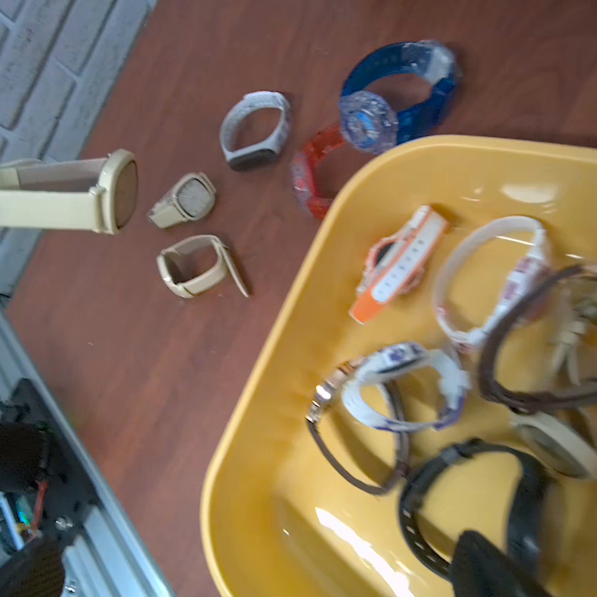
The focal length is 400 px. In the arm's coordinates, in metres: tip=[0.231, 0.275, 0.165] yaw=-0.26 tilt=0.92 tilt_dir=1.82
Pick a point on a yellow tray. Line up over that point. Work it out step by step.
Yellow tray: at (327, 590)
Spot straight below the gripper: (408, 511)
Error right in the image ≈ -0.053 m
Error up in the image ≈ -0.043 m
Image right, in the arm's axes = (cos(yaw), sin(yaw)) = (cos(-0.26), sin(-0.26)) = (0.966, -0.257)
Image up, in the arm's axes = (-sin(yaw), cos(yaw)) = (0.257, 0.966)
Move = error right * image right + error up * image up = -0.053 * (0.966, -0.257) + (-0.043) * (0.257, 0.966) = (-0.062, -0.028) m
Target = tip + move = (0.231, 0.275) + (-0.062, -0.028) = (0.169, 0.247) m
Length of the move = sqrt((-0.062)^2 + (-0.028)^2) = 0.068 m
Already lined up (within 0.02 m)? 0.068 >= 0.02, so no
